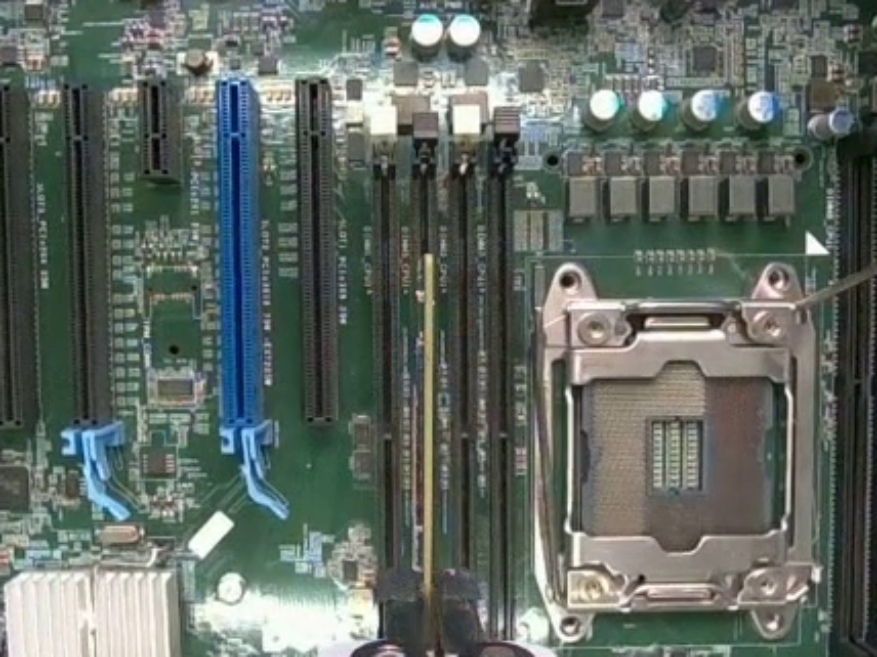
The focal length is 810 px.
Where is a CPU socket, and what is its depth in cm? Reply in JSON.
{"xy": [677, 404], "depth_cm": 21.6}
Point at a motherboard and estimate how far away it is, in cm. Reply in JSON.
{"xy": [402, 250], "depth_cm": 21.6}
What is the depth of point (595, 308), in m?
0.214
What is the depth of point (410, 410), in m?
0.218
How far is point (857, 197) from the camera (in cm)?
21.1
